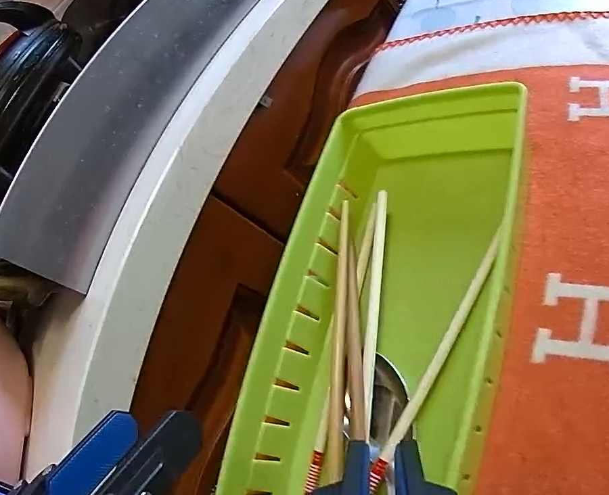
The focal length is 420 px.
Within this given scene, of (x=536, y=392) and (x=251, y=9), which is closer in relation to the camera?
(x=536, y=392)

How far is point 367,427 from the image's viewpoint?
0.183 m

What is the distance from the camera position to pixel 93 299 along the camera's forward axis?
261mm

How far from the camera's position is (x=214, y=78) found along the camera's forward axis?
1.015 feet

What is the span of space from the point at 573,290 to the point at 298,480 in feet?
0.574

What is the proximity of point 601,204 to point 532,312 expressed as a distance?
70mm

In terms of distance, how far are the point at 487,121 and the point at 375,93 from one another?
140 millimetres

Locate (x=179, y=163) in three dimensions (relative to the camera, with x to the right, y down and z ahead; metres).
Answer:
(-0.086, -0.060, 0.273)

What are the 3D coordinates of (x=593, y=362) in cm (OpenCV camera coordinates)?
(12.2, 4.4, 14.0)

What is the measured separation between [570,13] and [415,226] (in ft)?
0.771

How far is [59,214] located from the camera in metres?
0.261

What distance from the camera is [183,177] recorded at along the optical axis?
276 millimetres

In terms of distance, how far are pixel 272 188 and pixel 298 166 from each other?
4.0cm

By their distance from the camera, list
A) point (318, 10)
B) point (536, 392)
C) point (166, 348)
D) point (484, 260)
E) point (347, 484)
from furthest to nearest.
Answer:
point (318, 10)
point (166, 348)
point (484, 260)
point (536, 392)
point (347, 484)

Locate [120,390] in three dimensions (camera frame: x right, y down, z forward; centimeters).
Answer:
(-12.3, 8.4, 23.9)

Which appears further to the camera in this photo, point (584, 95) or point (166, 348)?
point (166, 348)

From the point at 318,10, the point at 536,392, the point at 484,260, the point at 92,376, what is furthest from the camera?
the point at 318,10

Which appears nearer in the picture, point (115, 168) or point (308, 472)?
point (308, 472)

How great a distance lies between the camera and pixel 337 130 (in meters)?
0.253

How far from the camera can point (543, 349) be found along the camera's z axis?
15.7cm

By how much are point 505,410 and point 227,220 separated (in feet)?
0.809

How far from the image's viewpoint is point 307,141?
39.3 cm

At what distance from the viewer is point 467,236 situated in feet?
0.689
